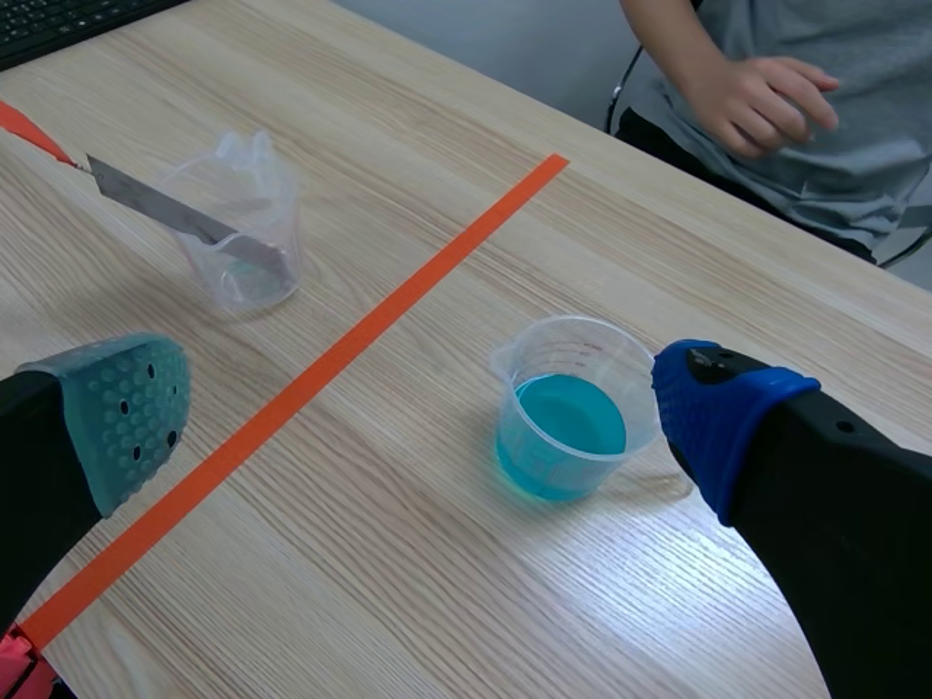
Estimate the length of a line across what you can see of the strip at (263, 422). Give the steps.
Actual size ≈ 53.0 cm
Opposite edges: (29, 638), (555, 154)
Size in pixels = sqrt((555 - 29)^2 + (638 - 154)^2) = 715 px
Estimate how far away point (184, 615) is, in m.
0.31
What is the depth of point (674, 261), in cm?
48.6
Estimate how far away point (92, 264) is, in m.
0.44
